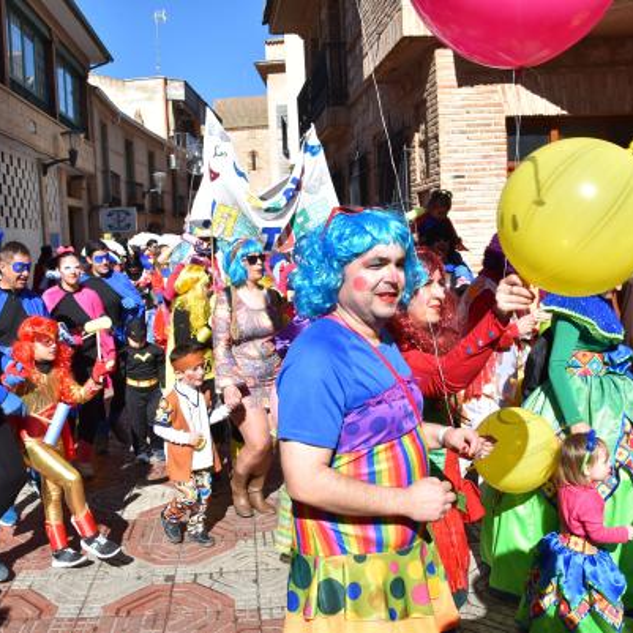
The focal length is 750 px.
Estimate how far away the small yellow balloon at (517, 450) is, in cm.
273.2
